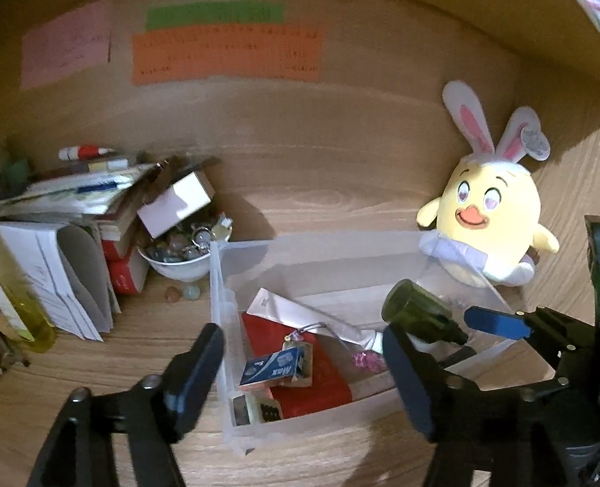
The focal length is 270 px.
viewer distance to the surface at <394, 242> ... 0.281 meters
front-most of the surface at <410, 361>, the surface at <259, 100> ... the surface at <410, 361>
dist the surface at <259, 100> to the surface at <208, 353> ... 0.267 meters
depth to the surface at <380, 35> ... 0.238 meters
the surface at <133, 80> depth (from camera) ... 0.217 meters
